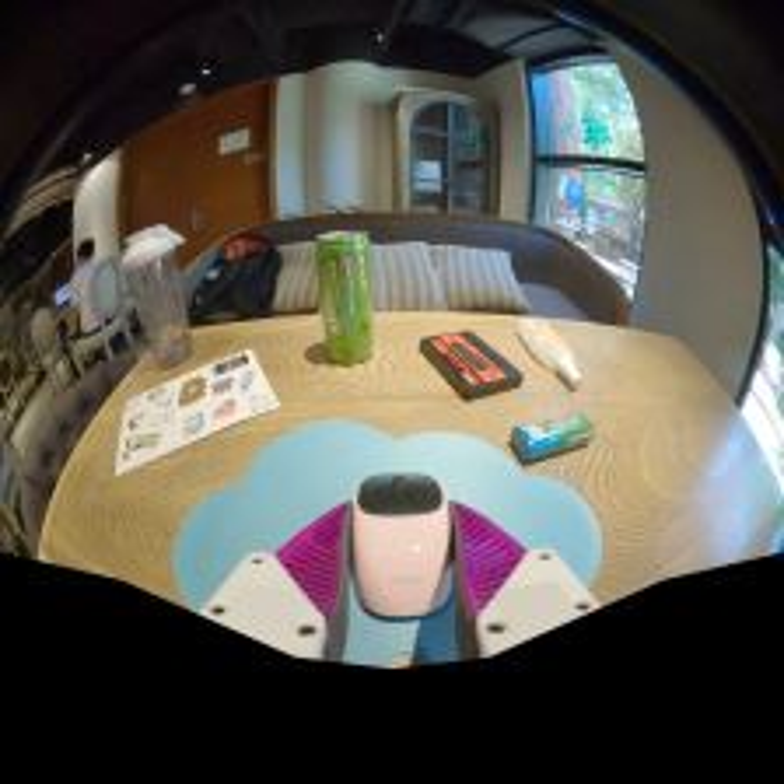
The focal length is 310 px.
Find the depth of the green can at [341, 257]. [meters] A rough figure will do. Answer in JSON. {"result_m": 0.28}
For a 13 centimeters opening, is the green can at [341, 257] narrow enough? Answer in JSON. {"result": true}
